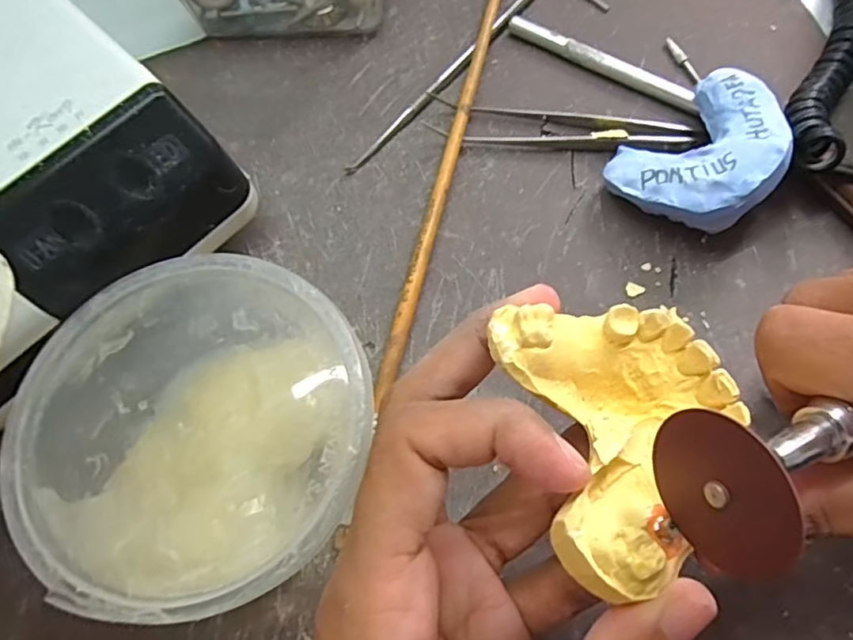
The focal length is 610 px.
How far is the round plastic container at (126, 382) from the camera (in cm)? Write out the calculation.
Edge pixels: (2, 439), (371, 439)
Physical span ≈ 11.9 cm
Span in pixels = 371 − 2 = 369 px
Distance = focal length × physical span ÷ span in pixels = 610 × 11.9 ÷ 369 = 19.7 cm
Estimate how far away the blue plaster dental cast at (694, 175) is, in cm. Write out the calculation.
Edge pixels: (627, 201), (767, 86)
Physical span ≈ 7.0 cm
Span in pixels = √((767 − 627)² + (201 − 86)²) = 181 px
Distance = focal length × physical span ÷ span in pixels = 610 × 7.0 ÷ 181 = 23.6 cm
